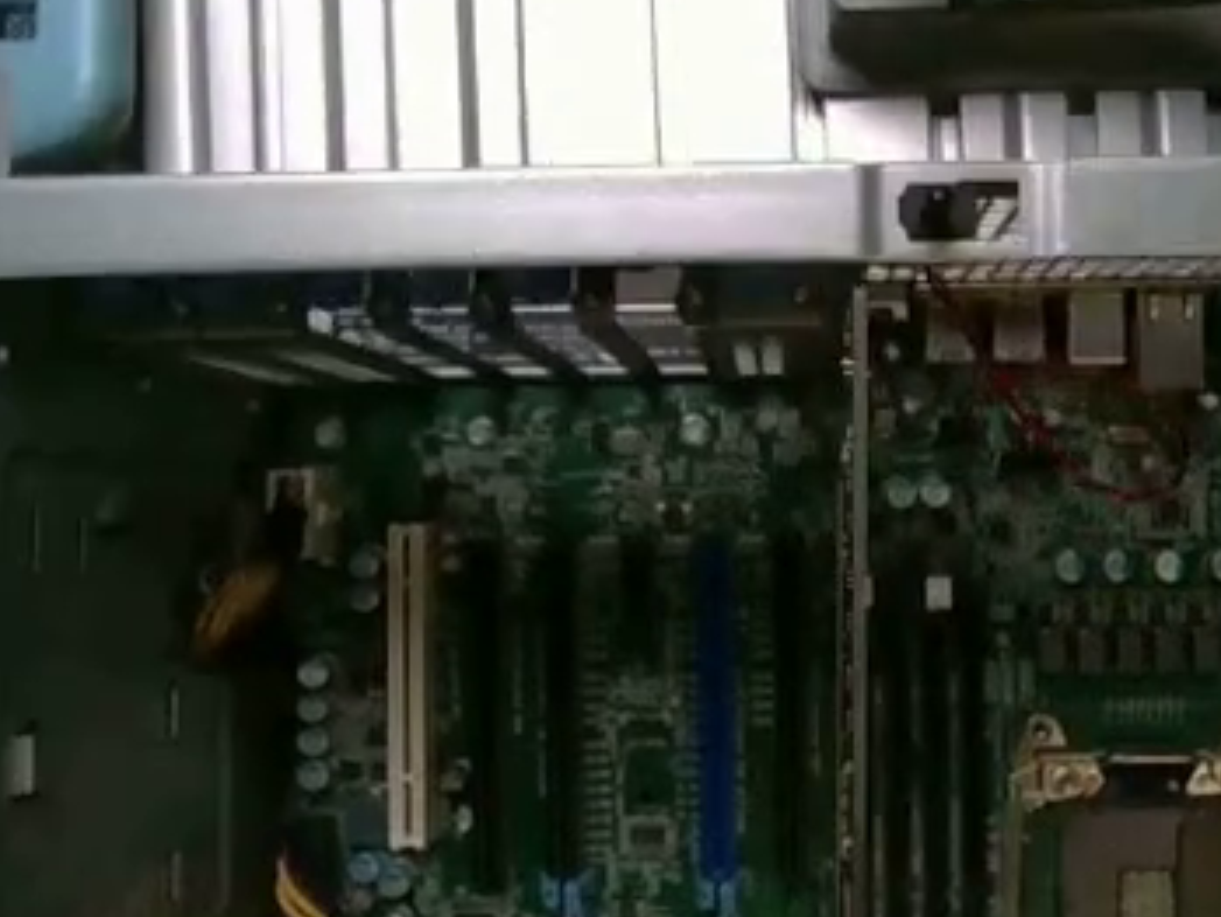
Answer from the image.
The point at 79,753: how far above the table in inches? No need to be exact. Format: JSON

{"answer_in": 4}

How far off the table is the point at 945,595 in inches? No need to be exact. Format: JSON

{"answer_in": 1}

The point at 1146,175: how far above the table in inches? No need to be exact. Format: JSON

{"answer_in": 6}

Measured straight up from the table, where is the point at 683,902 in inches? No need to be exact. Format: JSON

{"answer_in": 0}

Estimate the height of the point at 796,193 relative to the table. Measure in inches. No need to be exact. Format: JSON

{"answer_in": 6}

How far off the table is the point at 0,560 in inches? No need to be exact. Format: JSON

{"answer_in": 5}

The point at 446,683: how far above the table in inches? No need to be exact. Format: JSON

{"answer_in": 0}

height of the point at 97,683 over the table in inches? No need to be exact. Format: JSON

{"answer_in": 4}

